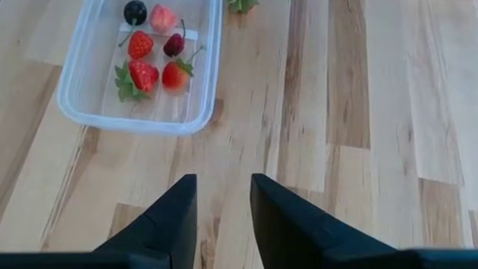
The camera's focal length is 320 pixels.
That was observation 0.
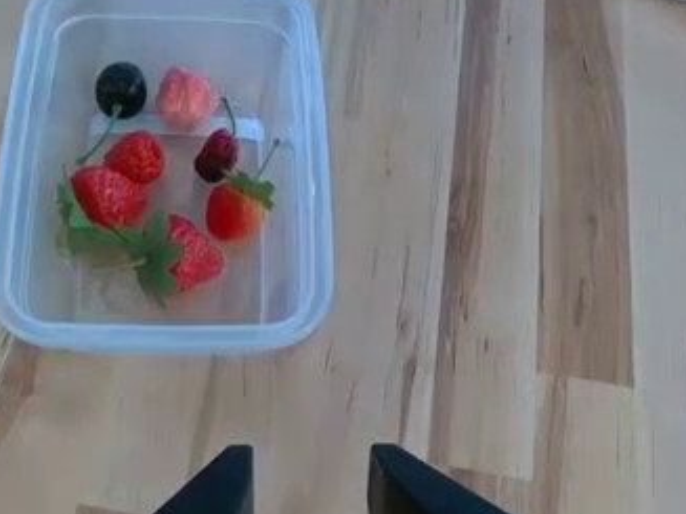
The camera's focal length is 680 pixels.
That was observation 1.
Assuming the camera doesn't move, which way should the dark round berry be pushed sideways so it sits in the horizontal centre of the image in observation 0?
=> right
